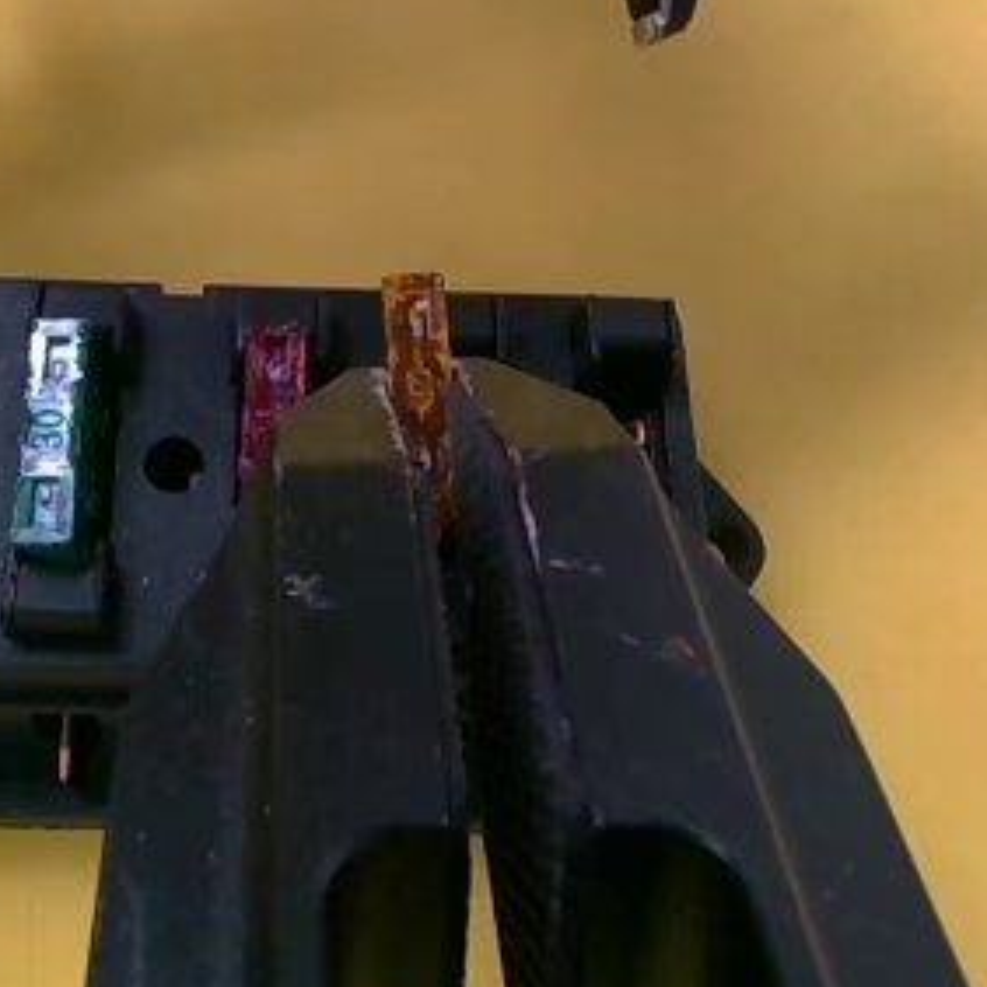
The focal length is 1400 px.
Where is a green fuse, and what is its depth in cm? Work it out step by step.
Position in the image: (61, 456)
Edges: (54, 565), (65, 320)
Size in pixels = √((65 - 54)² + (565 - 320)²) = 245 px
True size ≈ 2.2 cm
Distance = focal length × true size / size in pixels = 1400 × 2.2 / 245 = 12.6 cm
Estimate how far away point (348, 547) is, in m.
0.069
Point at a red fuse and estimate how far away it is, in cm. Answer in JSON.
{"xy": [278, 351], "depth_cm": 12.5}
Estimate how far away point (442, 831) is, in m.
0.058
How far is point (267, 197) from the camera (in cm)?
16.3
